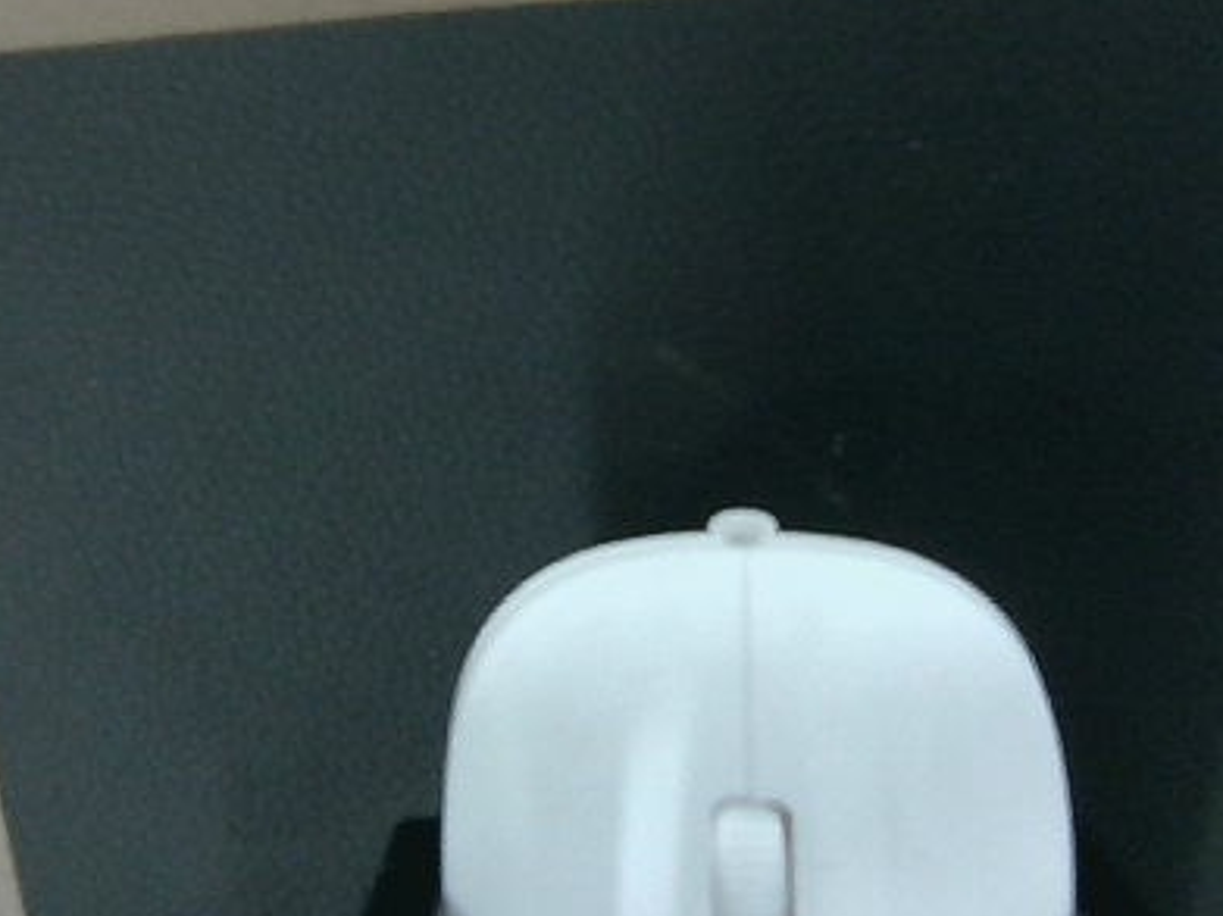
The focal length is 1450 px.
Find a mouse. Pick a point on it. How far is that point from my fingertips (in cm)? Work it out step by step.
Where the fingertips would meet: at (739, 899), depth ≈ 16.0 cm
Mouse: at (758, 826), depth ≈ 12.3 cm
Forward = object depth - fingertip depth = 12.3 - 16.0 = -3.7 cm
Right of the fingertips ≈ -0.1 cm
Down from the fingertips ≈ -2.0 cm
Distance = √(forward² + right² + down²) = √((-3.7)² + (-0.1)² + (-2.0)²) = 4.2 cm
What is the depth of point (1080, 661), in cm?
16.5
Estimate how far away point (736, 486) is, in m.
0.161
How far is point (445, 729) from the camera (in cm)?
16.9
